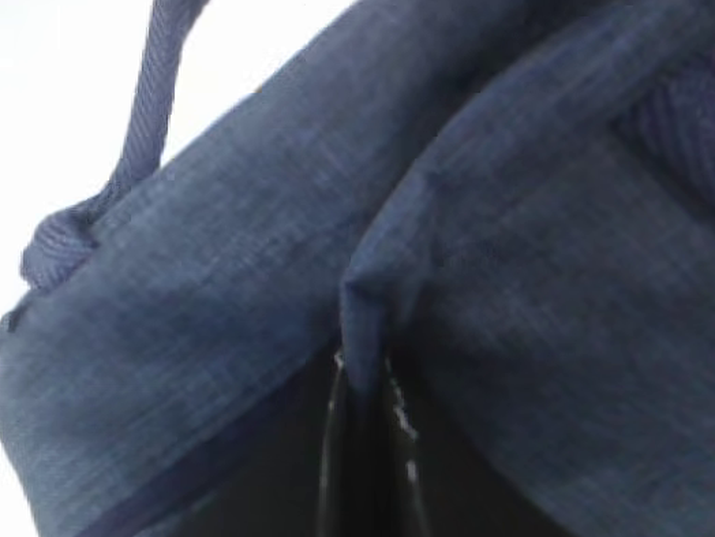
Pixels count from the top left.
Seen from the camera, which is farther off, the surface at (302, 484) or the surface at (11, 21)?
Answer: The surface at (11, 21)
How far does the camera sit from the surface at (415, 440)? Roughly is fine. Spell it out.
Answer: Nine centimetres
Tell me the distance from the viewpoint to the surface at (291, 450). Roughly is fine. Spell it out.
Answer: Nine centimetres
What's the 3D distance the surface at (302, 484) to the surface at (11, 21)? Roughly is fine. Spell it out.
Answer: Thirty centimetres
